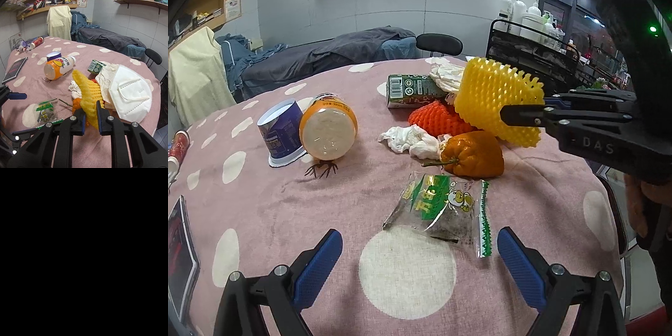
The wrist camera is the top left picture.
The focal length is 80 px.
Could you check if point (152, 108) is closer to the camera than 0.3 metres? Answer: yes
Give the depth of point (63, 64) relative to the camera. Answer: 0.237 metres
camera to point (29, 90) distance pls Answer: 0.228 metres
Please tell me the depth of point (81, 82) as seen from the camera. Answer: 0.117 metres
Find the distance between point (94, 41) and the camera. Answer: 0.999 metres
